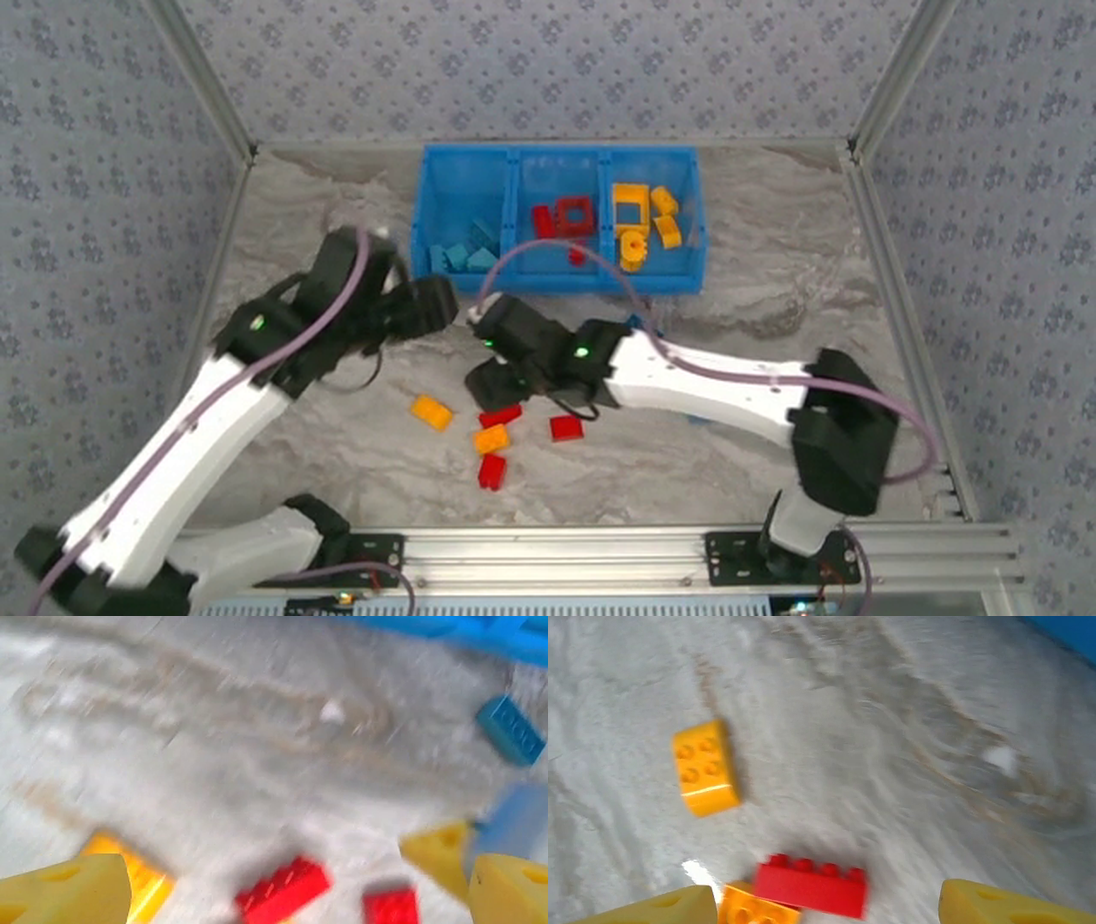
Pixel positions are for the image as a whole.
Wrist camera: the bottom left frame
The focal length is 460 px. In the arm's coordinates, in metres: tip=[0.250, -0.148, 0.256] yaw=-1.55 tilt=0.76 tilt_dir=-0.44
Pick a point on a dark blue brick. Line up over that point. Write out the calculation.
Dark blue brick: at (511, 729)
Where the gripper would land: (159, 830)
Offset right in the picture ≈ 0.301 m
Offset up in the picture ≈ 0.085 m
Picture right, in the arm's axes = (cos(yaw), sin(yaw)) = (cos(-1.55), sin(-1.55)) = (0.021, -1.000)
Picture up, in the arm's axes = (-sin(yaw), cos(yaw)) = (1.000, 0.021)
Move = offset right × picture right + offset up × picture up = 0.301 × (0.021, -1.000) + 0.085 × (1.000, 0.021) = (0.091, -0.299) m
Goal = tip + move = (0.250, -0.148) + (0.091, -0.299) = (0.341, -0.447) m
Length of the move = √(0.091² + (-0.299)²) = 0.313 m
Lined up to begin with (within 0.02 m)? 0.313 ≥ 0.02, so no
